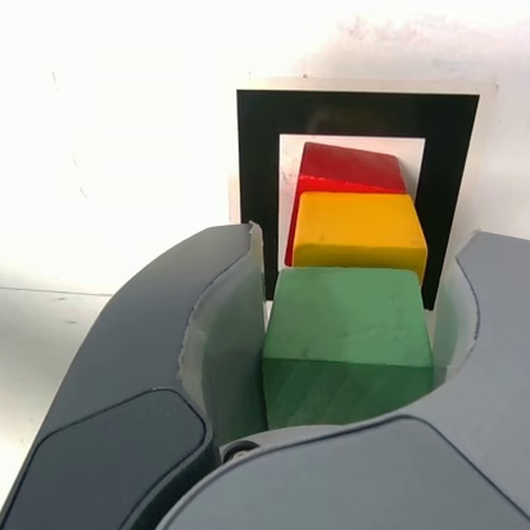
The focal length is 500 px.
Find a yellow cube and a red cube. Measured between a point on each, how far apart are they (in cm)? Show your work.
Yellow cube: at (359, 230), depth ~ 15.9 cm
Red cube: at (331, 168), depth ~ 19.4 cm
Difference across the image ~ 2.7 cm
Depth difference = 19.4 - 15.9 = 3.5 cm
Straight-line distance = sqrt(difference across the image**2 + depth difference**2) = sqrt(2.7**2 + 3.5**2) = 4.4 cm
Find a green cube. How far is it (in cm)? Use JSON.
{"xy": [320, 363], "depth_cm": 11.3}
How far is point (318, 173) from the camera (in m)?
0.188
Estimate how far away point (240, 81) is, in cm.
20.4
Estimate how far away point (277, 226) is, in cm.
23.8
